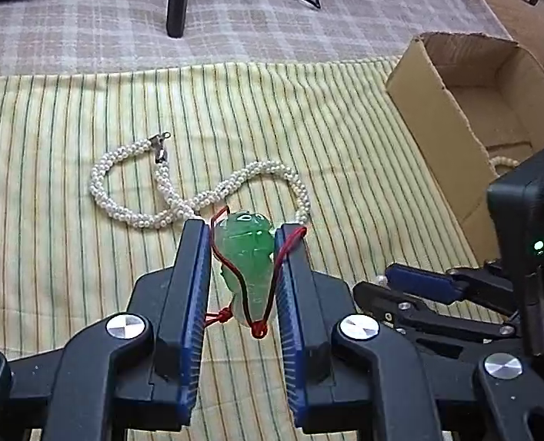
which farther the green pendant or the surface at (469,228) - the surface at (469,228)
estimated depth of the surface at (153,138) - 30.3 centimetres
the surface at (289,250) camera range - 11.4 centimetres
